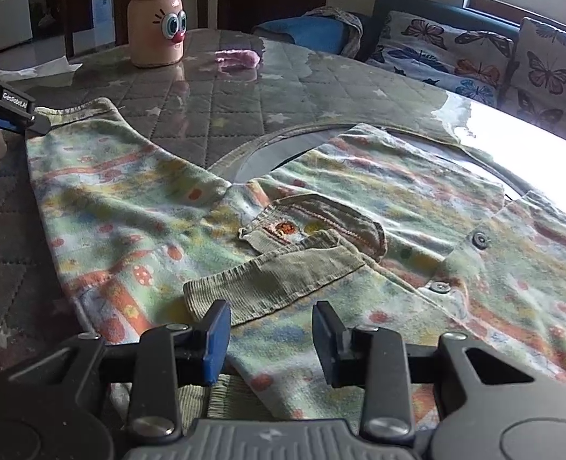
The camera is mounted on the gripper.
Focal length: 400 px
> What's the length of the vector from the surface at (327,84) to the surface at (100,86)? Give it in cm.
about 29.5 cm
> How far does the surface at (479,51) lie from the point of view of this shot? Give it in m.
about 1.426 m
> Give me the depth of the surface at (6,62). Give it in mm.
about 2946 mm
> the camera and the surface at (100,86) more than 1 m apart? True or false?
false
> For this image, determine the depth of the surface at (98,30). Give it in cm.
about 361.1 cm
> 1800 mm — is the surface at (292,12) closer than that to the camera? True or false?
false
